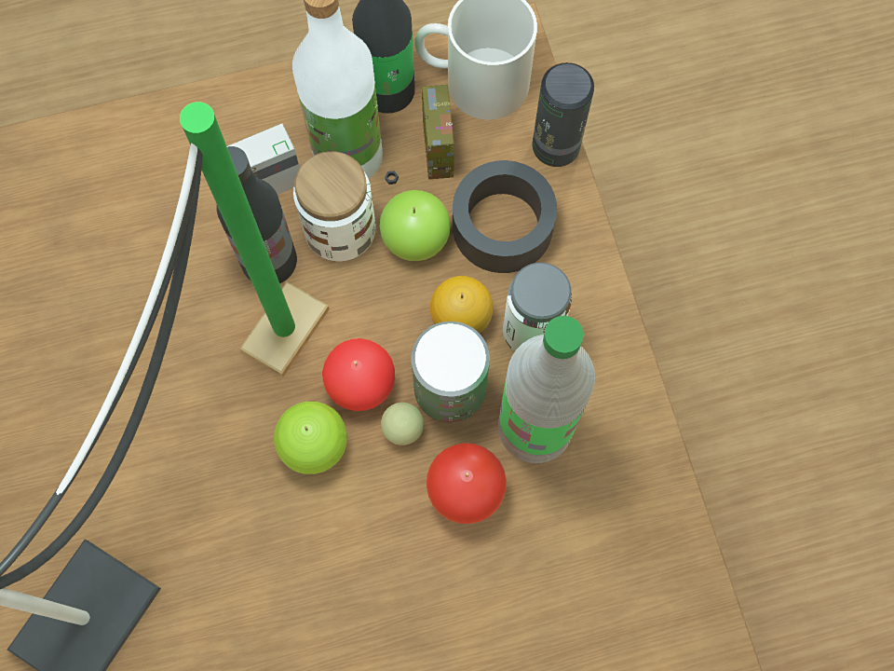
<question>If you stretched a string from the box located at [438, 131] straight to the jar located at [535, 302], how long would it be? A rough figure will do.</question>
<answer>The actual distance between the box located at [438, 131] and the jar located at [535, 302] is close to 227 mm.</answer>
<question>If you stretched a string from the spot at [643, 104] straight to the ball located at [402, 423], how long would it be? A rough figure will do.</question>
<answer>The actual distance between the spot at [643, 104] and the ball located at [402, 423] is close to 1344 mm.</answer>
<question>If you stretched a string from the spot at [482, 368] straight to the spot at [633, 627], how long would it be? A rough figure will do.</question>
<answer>The actual distance between the spot at [482, 368] and the spot at [633, 627] is close to 292 mm.</answer>
